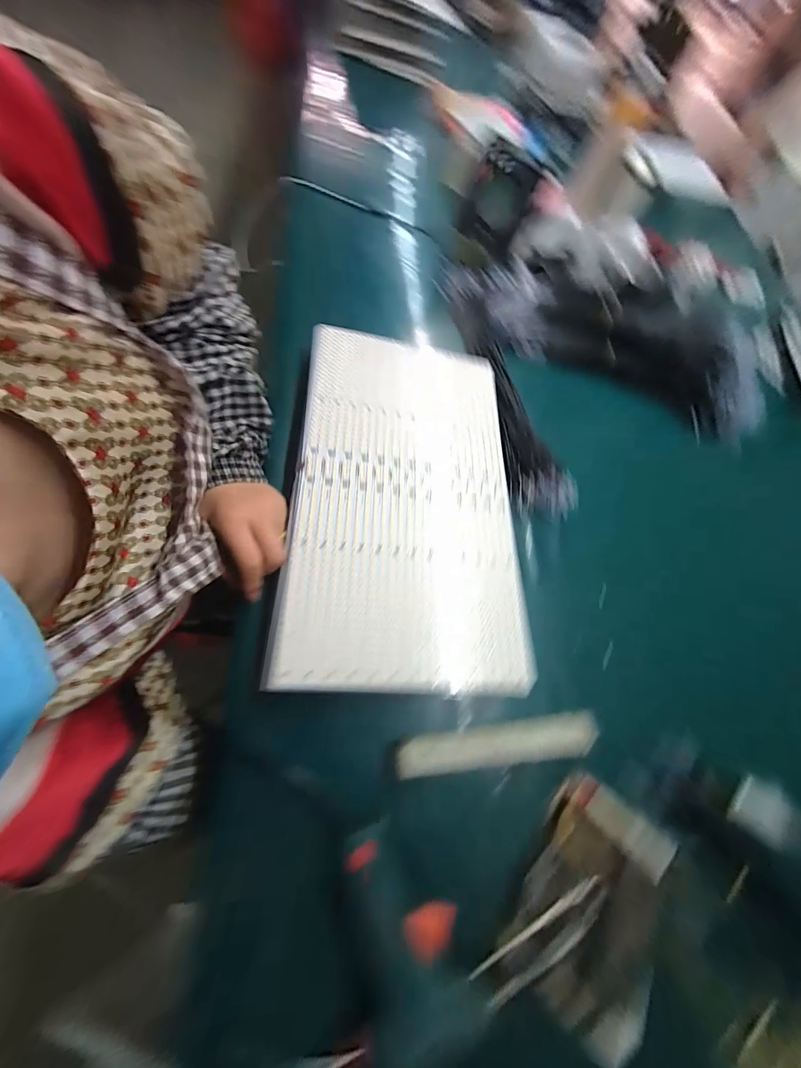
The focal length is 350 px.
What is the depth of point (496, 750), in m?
0.323
